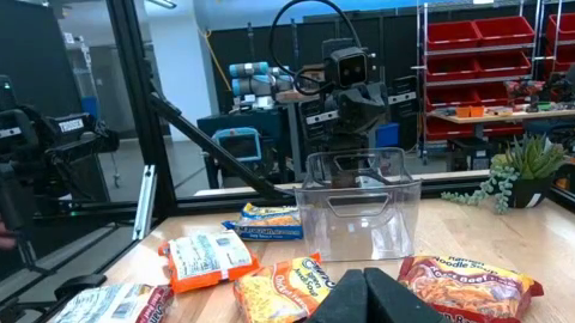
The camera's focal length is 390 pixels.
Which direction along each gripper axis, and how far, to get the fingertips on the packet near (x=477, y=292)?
0.132 meters right, then 0.136 meters down, then 0.216 meters forward
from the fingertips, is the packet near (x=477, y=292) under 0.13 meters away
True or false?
False
